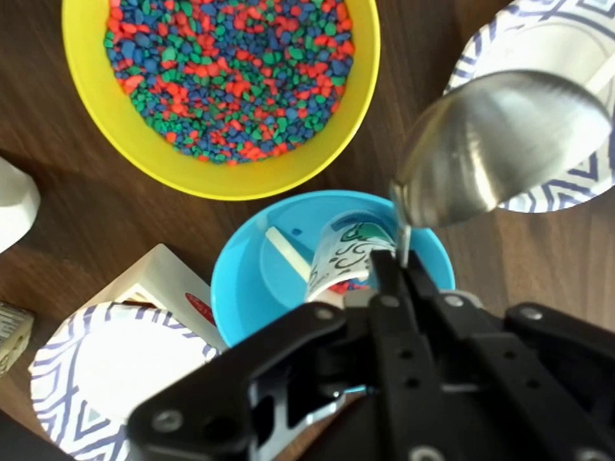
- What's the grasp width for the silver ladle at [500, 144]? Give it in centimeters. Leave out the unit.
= 3.5
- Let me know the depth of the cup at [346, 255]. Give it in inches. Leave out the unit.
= 11.5
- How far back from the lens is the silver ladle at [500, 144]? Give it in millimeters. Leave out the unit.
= 127
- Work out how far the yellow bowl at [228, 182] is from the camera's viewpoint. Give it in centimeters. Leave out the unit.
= 30.9
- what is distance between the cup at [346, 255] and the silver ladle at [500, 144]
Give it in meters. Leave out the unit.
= 0.171
